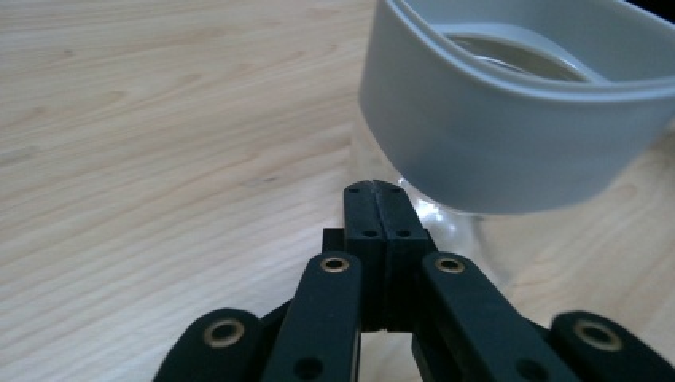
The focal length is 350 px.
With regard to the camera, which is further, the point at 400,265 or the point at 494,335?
the point at 400,265

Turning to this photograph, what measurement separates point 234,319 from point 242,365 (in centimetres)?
1.1

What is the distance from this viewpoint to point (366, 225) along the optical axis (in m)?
0.090

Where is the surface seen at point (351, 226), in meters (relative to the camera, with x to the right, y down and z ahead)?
(0.004, 0.010, 0.090)

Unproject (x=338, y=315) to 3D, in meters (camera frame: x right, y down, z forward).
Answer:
(0.000, 0.021, 0.059)

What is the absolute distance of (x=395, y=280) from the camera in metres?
0.084

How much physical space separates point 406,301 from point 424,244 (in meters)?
0.015

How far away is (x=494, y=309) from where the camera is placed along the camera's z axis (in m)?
0.059

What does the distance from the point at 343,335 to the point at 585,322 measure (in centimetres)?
4.1

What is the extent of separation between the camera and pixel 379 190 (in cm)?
13.1

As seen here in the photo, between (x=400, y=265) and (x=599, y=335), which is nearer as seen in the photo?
(x=599, y=335)

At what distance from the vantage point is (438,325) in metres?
0.065

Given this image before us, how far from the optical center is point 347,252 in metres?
0.085

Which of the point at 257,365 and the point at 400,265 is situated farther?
the point at 400,265

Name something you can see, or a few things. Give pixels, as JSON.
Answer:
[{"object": "jar", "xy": [510, 104]}]

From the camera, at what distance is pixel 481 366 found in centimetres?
4.9

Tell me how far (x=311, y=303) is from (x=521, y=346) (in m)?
0.034

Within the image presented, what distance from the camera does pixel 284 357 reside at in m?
0.050
